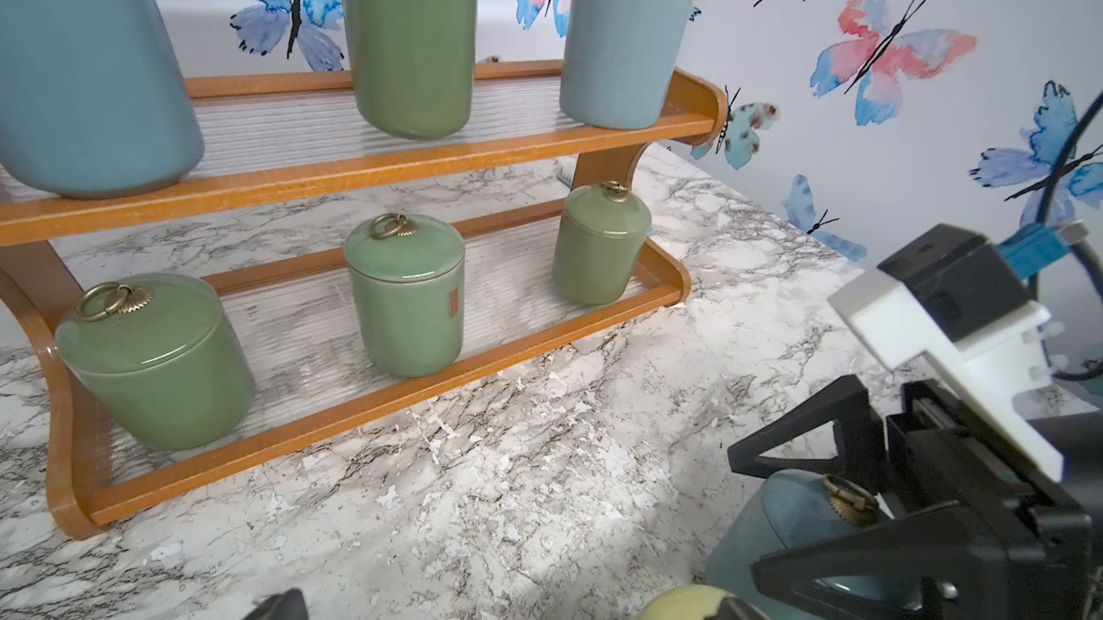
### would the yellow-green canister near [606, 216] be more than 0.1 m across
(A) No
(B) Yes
A

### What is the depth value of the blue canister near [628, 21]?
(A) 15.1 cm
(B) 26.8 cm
B

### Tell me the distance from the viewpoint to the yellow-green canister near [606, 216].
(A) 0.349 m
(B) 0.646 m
A

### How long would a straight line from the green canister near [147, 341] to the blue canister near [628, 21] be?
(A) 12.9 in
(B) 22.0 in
A

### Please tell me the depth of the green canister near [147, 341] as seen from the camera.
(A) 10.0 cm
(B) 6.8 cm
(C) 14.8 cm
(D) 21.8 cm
D

